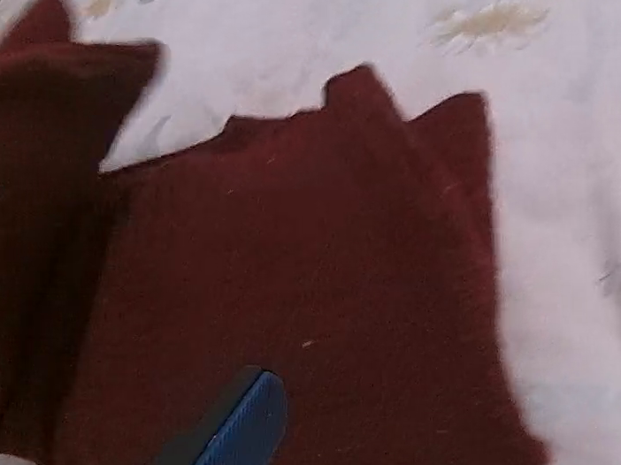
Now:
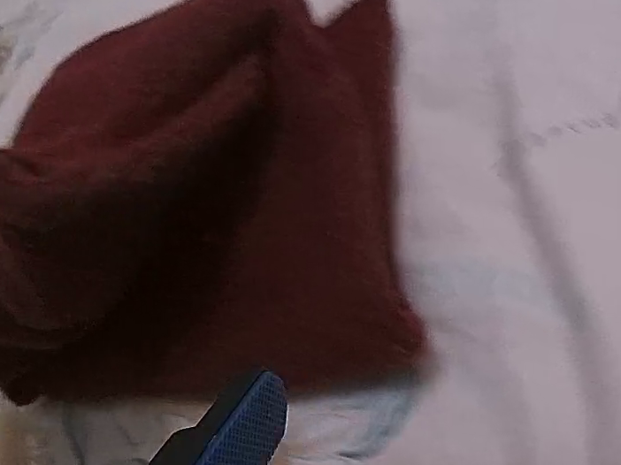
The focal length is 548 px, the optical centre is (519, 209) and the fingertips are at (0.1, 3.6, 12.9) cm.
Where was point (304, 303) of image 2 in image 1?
[411, 419]
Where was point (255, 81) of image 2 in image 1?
[345, 177]
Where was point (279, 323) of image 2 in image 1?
[382, 437]
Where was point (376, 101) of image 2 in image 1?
[480, 209]
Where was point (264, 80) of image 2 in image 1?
[354, 175]
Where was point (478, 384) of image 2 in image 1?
out of view
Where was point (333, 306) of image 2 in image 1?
[443, 424]
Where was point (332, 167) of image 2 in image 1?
[440, 283]
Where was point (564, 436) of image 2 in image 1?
out of view
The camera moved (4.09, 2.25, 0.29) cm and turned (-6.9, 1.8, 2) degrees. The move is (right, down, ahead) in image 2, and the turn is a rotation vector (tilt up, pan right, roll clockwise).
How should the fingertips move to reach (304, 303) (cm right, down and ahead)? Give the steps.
Same point in image 1: (411, 419)
Lens distortion: too large to triangulate
Estimated depth ≈ 21.6 cm
Right of the camera ≈ -9.1 cm
Down from the camera ≈ 4.0 cm
Offset = (right, down, depth) - fingertips = (-9.1, 4.0, 21.6) - (0.1, 3.6, 12.9) = (-9.2, 0.4, 8.7) cm
Would the fingertips close on that exact spot? no
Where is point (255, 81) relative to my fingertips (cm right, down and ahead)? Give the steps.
Same point in image 1: (345, 177)
Lens distortion: too large to triangulate
Estimated depth ≈ 23.4 cm
Right of the camera ≈ -12.6 cm
Down from the camera ≈ -6.1 cm
Offset = (right, down, depth) - fingertips = (-12.6, -6.1, 23.4) - (0.1, 3.6, 12.9) = (-12.7, -9.7, 10.5) cm
Would the fingertips close on that exact spot? no
